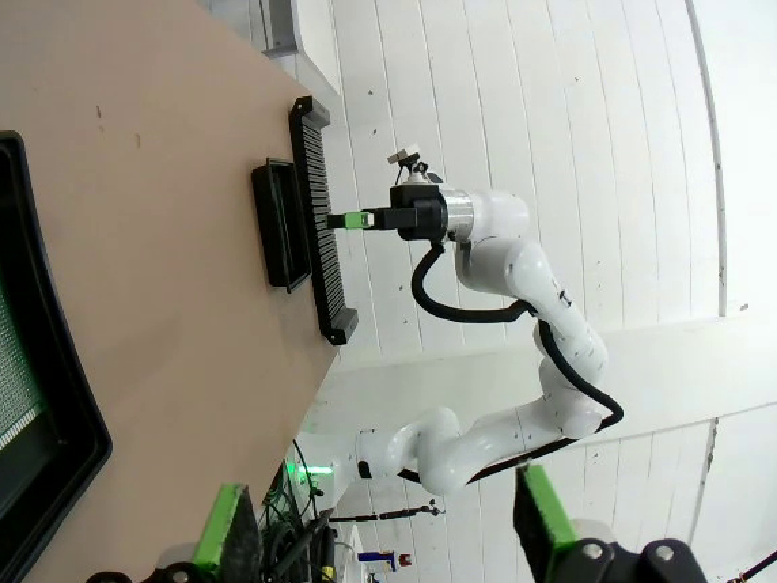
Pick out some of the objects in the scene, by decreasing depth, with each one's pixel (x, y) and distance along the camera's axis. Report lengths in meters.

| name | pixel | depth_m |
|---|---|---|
| black ribbed rack | [307, 117] | 0.853 |
| small black tray | [275, 184] | 0.672 |

